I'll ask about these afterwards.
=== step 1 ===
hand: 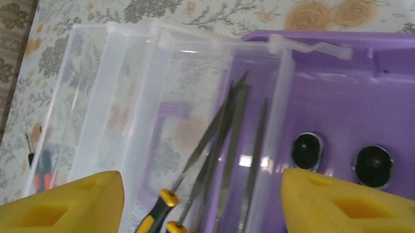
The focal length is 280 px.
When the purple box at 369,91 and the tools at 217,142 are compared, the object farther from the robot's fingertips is the purple box.
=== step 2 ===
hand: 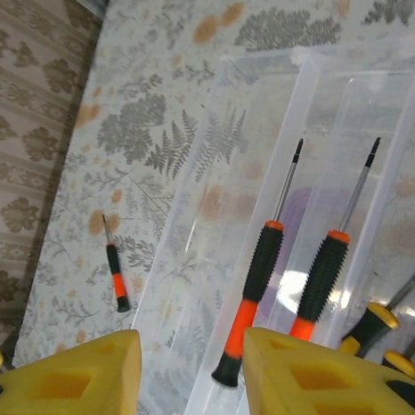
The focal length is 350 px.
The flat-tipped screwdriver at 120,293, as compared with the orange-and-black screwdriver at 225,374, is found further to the left in the image.
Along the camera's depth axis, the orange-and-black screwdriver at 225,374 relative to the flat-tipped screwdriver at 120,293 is closer.
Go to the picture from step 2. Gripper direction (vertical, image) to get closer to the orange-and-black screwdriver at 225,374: down.
